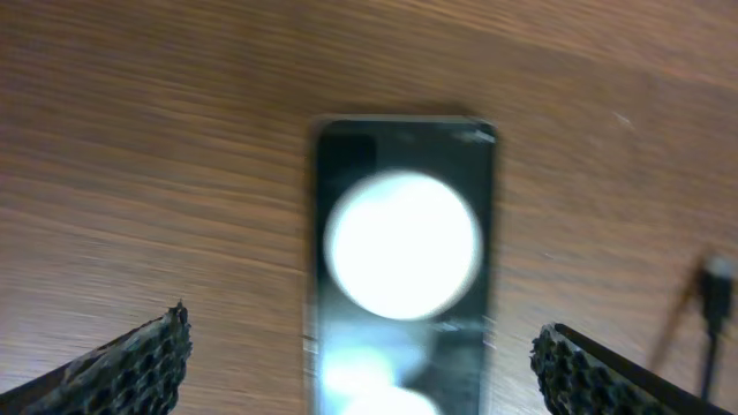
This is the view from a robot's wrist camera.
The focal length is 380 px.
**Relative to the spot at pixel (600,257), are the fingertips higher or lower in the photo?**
lower

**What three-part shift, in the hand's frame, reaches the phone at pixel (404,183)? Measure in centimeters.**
right: 1.5, then up: 1.6, then forward: 6.6

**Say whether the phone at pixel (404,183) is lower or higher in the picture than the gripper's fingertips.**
higher

